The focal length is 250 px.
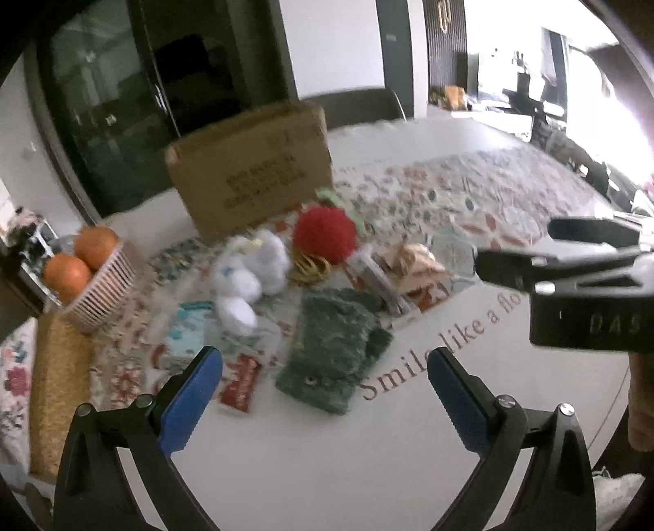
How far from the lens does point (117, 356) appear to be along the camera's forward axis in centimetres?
26.4

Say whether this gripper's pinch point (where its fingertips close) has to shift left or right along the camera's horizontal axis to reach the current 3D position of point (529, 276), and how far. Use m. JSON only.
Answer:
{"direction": "right", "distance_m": 0.087}

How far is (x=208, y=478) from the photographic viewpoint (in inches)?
6.49

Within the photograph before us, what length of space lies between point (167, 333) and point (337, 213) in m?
0.27

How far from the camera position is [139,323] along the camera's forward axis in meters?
0.30

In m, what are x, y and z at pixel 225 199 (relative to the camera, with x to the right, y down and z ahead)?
(-0.143, -0.114, 0.332)

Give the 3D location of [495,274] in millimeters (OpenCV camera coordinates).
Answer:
(85, -2, 104)

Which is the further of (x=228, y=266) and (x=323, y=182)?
(x=323, y=182)

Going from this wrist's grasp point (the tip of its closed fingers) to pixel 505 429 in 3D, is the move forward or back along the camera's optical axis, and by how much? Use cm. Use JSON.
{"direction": "back", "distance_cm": 8.0}

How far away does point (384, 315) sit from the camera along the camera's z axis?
0.852 ft

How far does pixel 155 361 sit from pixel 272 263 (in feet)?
0.66

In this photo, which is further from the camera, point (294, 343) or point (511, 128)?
point (511, 128)

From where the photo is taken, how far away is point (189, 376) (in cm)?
8.6

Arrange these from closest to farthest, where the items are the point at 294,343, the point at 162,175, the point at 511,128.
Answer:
the point at 294,343 < the point at 162,175 < the point at 511,128

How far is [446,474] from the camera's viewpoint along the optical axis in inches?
5.76

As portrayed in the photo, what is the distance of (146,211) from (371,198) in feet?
1.91

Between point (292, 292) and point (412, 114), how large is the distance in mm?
3266

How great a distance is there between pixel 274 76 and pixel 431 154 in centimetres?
132.6

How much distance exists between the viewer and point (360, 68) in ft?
3.76

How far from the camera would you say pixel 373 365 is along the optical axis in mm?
215

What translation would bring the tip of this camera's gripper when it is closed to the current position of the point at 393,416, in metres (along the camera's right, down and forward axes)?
(0.061, 0.087, 0.061)

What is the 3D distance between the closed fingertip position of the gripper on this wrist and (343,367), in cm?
8.6

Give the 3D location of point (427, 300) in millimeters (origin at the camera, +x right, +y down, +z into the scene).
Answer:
(115, 25, 263)

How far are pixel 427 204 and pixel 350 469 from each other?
0.38 meters

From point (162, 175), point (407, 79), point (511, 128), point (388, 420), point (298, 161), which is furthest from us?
point (407, 79)

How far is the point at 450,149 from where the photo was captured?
1.688 ft

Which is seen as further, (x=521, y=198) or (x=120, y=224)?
(x=120, y=224)
